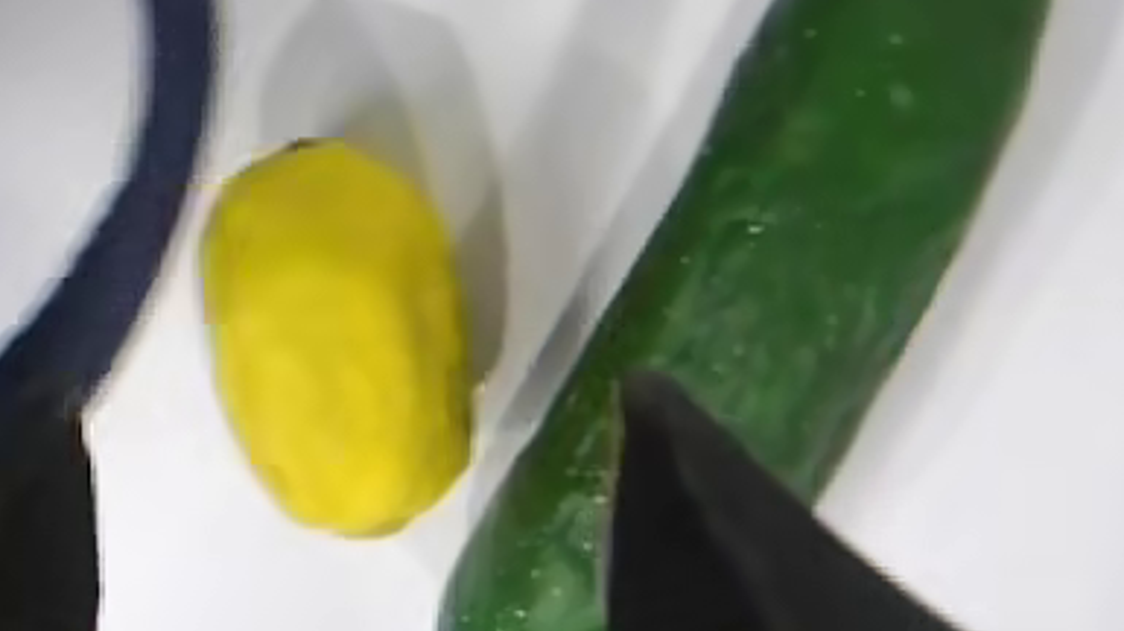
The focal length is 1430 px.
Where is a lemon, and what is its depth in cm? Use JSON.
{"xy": [328, 261], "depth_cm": 26.6}
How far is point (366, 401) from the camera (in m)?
0.267
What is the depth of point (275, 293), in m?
0.267
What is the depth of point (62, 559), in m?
0.107
